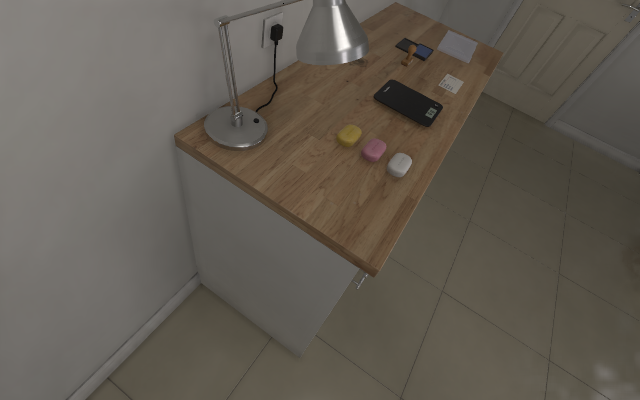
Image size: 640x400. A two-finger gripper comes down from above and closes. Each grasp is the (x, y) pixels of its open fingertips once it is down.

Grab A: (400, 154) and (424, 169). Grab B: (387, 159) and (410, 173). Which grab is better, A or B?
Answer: B

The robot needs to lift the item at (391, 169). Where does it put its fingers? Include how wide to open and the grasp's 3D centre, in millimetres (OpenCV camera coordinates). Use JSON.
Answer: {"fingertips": [[386, 160], [410, 173]], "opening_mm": 75, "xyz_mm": [225, -94, 948]}

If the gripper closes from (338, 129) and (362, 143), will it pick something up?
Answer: Yes

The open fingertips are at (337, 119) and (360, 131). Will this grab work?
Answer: No

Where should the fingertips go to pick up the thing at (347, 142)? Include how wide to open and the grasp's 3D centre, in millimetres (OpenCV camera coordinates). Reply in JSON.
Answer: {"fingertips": [[337, 132], [358, 144]], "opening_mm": 75, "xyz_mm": [83, -182, 979]}

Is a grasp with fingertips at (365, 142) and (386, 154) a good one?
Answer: Yes

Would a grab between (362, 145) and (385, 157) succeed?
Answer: Yes

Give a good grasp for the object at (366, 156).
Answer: [[362, 146], [383, 159]]

